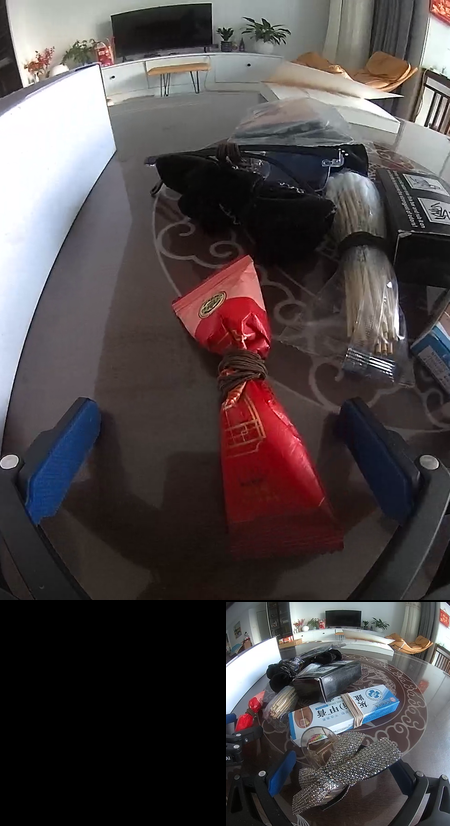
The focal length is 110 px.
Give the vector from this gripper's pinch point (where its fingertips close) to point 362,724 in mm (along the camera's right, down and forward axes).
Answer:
(30, -30, 11)

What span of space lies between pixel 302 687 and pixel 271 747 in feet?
0.293

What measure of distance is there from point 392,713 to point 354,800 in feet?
0.430

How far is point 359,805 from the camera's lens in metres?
0.076

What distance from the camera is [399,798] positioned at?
0.076 m

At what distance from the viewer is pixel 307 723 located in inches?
4.38

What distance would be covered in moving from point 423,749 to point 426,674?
0.309 metres

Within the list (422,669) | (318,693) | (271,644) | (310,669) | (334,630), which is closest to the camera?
(318,693)

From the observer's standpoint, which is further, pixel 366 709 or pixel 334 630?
pixel 334 630

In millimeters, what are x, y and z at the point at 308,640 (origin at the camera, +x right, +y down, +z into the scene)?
(-787, -1963, 2274)

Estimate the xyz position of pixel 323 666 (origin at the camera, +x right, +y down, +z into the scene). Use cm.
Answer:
(-2.4, -7.7, 16.0)

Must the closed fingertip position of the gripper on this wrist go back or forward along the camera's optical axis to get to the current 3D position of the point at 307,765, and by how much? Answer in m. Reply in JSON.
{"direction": "back", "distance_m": 0.022}

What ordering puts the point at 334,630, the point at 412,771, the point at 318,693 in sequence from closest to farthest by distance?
1. the point at 412,771
2. the point at 318,693
3. the point at 334,630

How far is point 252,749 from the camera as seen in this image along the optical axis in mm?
112

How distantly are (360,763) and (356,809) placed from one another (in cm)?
6.4

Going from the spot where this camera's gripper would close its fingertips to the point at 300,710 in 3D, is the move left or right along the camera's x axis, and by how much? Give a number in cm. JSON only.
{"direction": "left", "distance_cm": 4.8}

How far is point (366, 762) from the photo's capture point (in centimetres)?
6.4

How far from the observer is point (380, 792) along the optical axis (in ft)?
0.274

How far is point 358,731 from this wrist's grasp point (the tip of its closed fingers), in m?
0.031

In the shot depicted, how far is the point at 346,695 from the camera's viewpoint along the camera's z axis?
0.440 ft

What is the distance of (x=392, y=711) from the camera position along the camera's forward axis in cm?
13.9

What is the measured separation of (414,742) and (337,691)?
0.129m

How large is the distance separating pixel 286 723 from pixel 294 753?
51mm

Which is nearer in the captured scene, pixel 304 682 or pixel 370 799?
pixel 370 799

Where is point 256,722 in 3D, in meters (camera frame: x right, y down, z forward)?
(-0.138, 0.012, 0.142)

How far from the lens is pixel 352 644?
331mm

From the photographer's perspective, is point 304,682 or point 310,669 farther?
point 310,669
